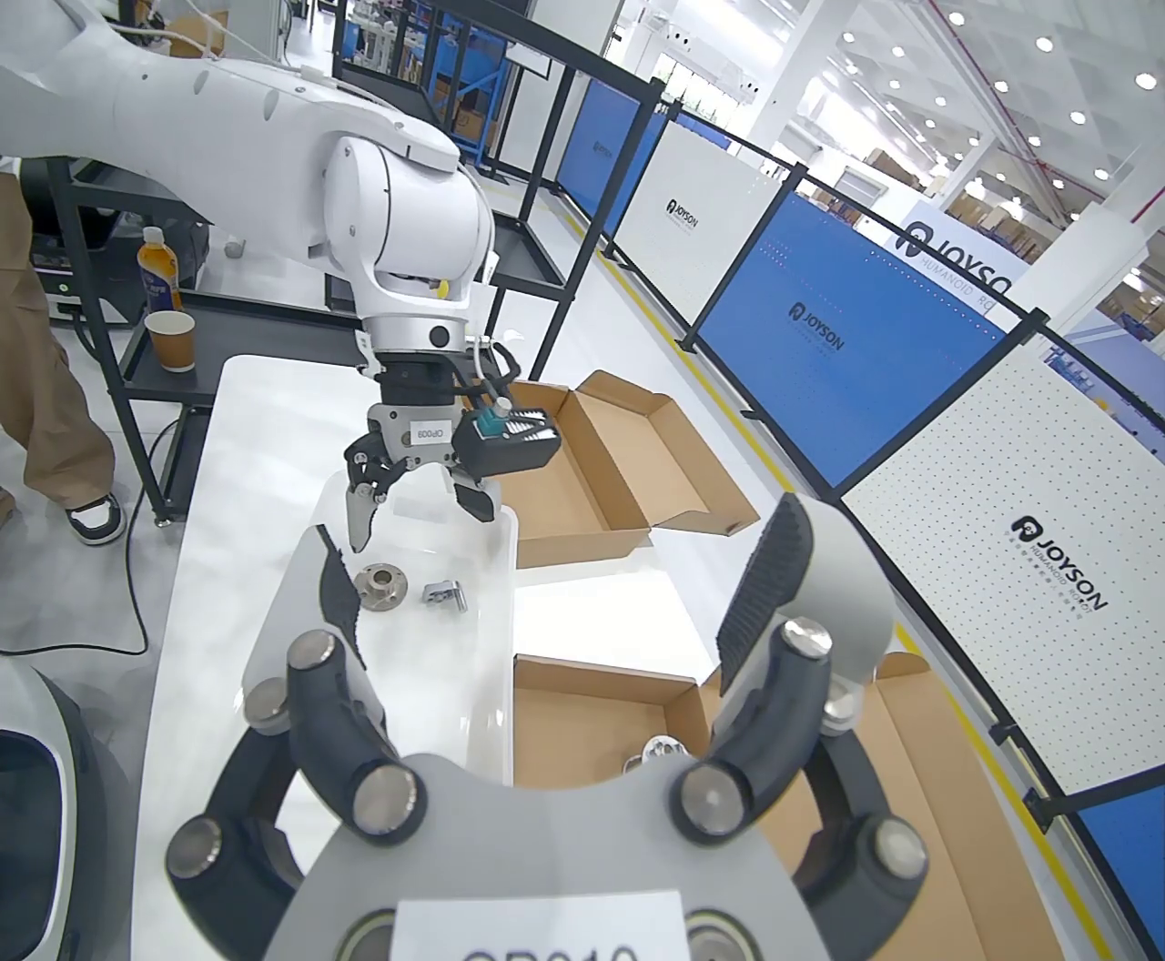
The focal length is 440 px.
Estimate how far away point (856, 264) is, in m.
1.712
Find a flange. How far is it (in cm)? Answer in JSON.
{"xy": [378, 582], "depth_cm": 45.0}
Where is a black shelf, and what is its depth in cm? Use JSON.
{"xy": [228, 337], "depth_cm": 82.5}
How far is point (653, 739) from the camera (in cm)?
40.6
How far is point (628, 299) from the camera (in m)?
2.575
